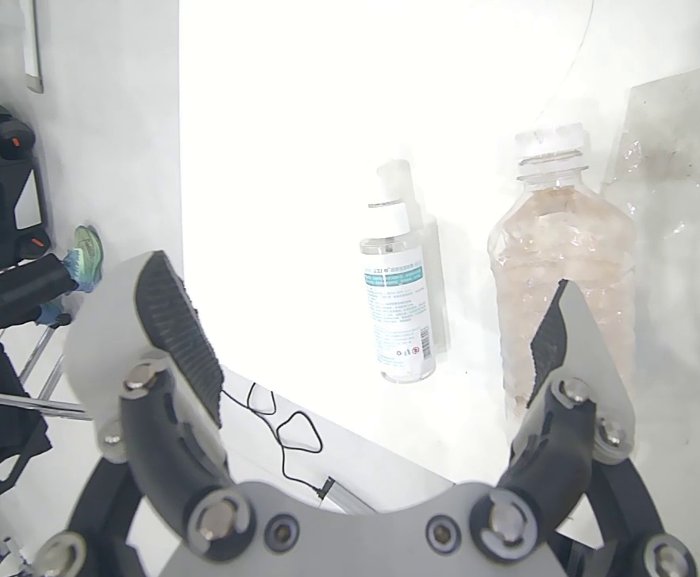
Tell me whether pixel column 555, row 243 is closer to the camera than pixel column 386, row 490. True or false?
True.
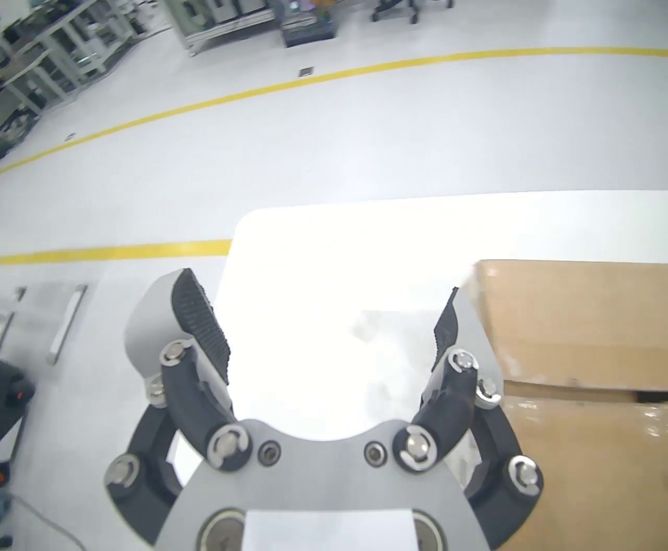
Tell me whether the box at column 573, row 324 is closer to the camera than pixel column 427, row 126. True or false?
True.
